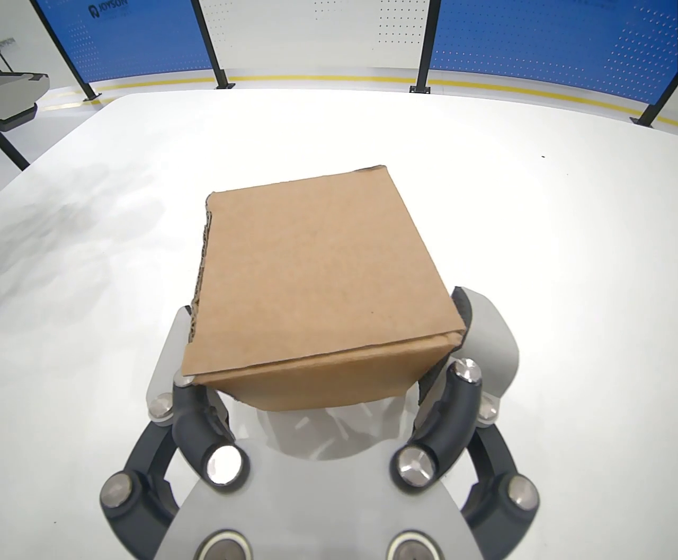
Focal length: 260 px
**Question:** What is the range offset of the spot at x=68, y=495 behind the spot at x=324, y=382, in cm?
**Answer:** Approx. 3.6 cm

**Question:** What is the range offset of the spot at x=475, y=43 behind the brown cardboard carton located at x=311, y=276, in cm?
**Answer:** Approx. 123.9 cm

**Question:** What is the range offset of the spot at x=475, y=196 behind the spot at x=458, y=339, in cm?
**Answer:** Approx. 15.7 cm

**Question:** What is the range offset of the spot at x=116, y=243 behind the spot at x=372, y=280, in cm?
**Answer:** Approx. 14.7 cm

